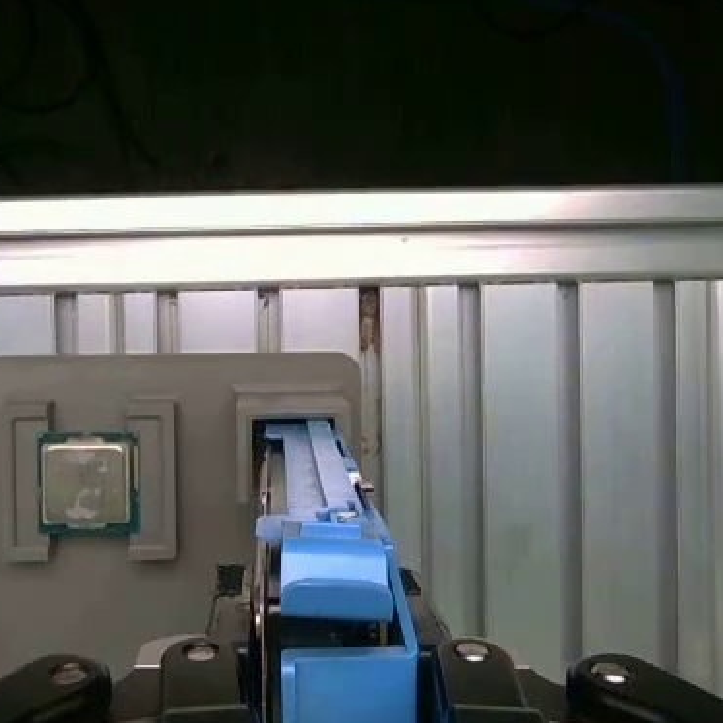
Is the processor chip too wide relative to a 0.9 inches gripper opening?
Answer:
Yep.
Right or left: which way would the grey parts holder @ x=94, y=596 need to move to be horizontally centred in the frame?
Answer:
Right.
